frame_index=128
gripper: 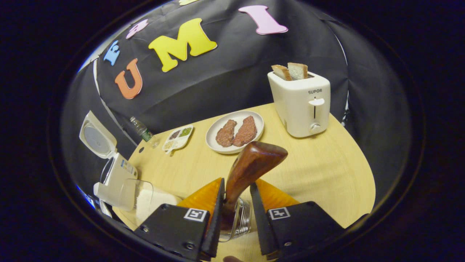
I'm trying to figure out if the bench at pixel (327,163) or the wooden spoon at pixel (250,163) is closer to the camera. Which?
That's the wooden spoon.
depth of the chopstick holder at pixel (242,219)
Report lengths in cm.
It's roughly 12.6 centimeters from the lens.
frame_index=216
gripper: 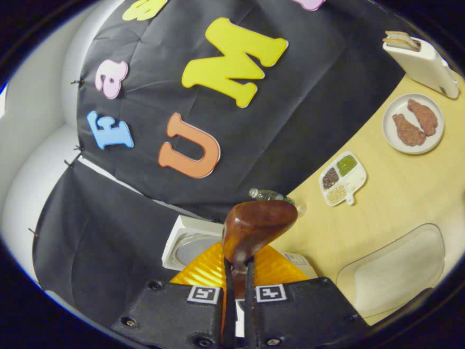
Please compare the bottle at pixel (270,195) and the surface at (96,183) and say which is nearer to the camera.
The bottle at pixel (270,195) is the nearer one.
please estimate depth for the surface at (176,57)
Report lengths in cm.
48.9 centimeters.
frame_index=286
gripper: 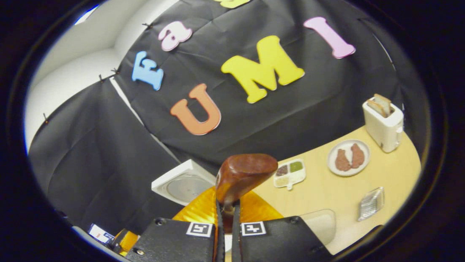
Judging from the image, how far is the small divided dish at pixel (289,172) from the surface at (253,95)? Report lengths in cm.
About 48.8 centimeters apart.
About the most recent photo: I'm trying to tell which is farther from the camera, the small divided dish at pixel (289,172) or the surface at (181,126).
The more distant is the surface at (181,126).
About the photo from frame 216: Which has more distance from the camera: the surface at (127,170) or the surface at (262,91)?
That's the surface at (127,170).
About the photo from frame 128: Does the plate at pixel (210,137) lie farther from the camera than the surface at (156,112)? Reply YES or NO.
NO
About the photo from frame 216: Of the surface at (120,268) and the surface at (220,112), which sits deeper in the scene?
The surface at (120,268) is more distant.
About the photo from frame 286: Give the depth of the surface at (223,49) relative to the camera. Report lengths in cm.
Estimated at 61.5 centimeters.
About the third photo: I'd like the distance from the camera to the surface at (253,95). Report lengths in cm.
About 71.5 centimeters from the camera.
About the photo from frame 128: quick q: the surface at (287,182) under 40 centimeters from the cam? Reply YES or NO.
YES
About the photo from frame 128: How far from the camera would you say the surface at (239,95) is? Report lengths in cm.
It's roughly 59.4 centimeters from the lens.
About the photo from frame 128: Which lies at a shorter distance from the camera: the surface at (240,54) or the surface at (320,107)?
The closer one is the surface at (320,107).
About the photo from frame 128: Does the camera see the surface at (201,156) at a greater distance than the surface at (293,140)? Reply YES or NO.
YES
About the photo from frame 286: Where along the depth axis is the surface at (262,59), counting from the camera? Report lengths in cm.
The camera is 59.8 centimeters from the surface at (262,59).
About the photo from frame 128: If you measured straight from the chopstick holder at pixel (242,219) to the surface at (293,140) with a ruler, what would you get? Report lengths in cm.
About 24.6 centimeters.
